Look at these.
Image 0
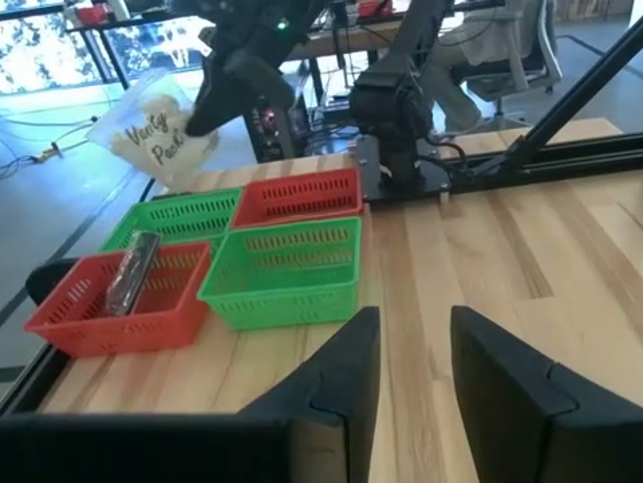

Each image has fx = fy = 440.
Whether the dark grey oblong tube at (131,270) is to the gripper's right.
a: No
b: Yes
a

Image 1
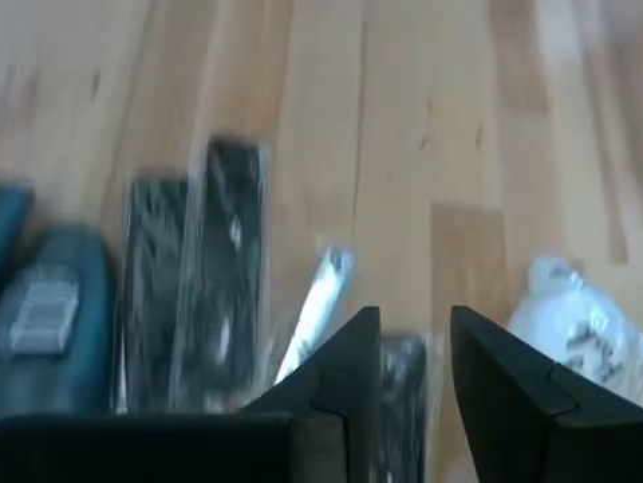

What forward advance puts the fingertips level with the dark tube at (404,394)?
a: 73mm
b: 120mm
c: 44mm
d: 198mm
a

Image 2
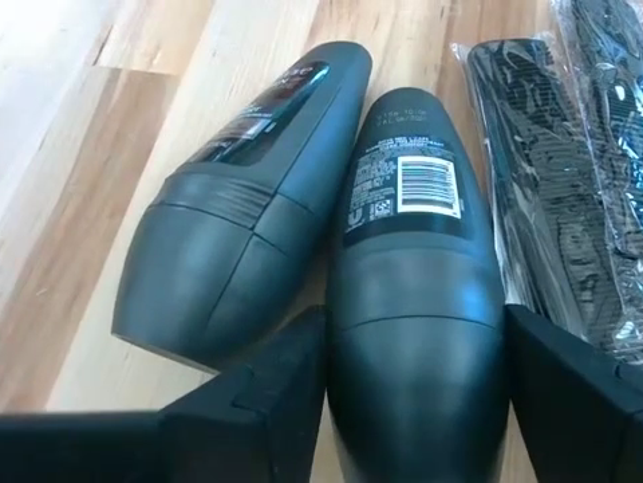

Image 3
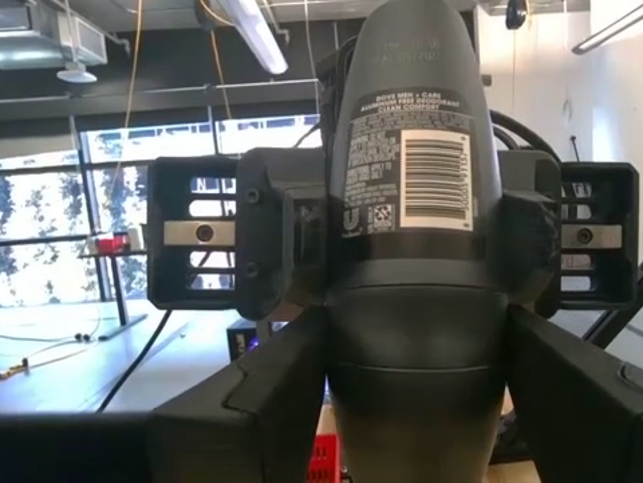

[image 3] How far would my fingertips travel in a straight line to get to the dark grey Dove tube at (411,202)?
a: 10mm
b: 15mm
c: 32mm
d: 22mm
c

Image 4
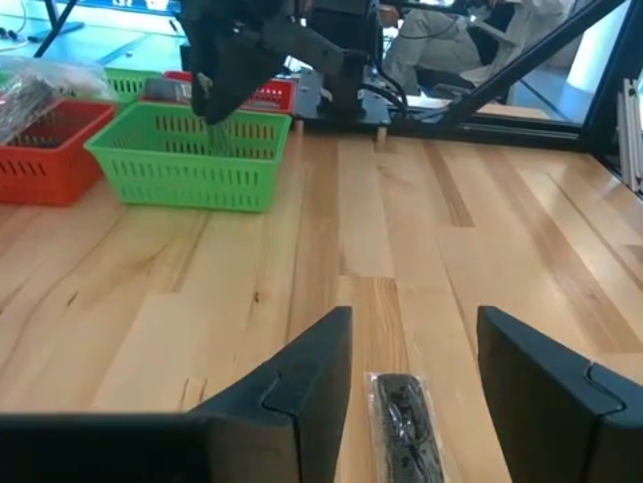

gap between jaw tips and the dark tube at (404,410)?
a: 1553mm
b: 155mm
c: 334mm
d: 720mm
b

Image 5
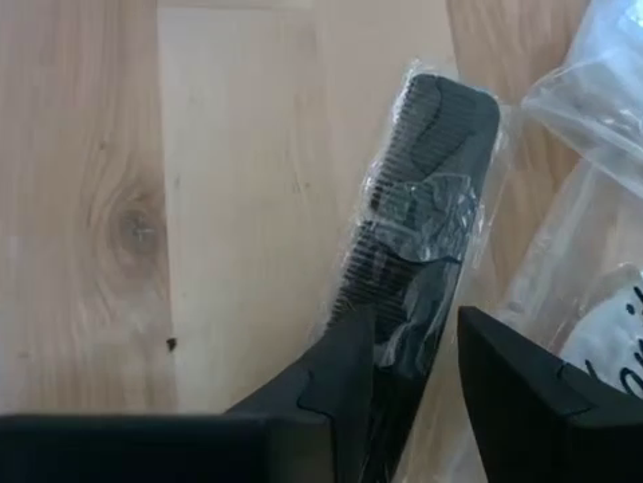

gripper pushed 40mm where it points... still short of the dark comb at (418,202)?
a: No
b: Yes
a

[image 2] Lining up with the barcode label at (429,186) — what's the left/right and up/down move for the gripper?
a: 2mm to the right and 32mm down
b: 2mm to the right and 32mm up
b

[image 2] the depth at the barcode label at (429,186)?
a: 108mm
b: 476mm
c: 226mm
a

